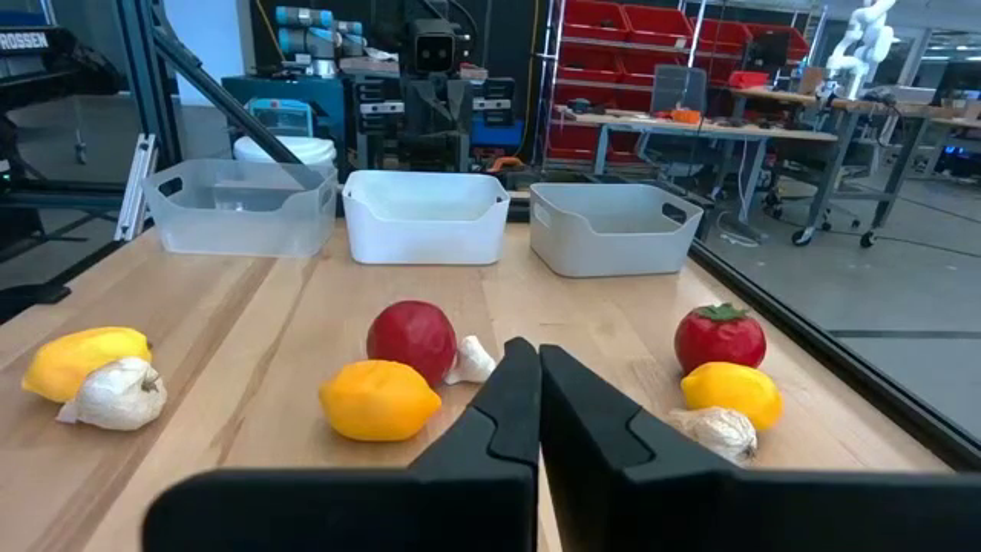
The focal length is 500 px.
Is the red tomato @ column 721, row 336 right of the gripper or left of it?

right

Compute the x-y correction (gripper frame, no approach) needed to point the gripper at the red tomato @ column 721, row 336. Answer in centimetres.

right by 16.9 cm and down by 12.6 cm

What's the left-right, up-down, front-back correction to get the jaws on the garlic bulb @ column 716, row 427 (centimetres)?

right by 13.0 cm, down by 14.3 cm and forward by 16.4 cm

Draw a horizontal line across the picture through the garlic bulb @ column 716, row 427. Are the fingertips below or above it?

above

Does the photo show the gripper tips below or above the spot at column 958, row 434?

above

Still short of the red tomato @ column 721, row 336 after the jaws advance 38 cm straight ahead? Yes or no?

no

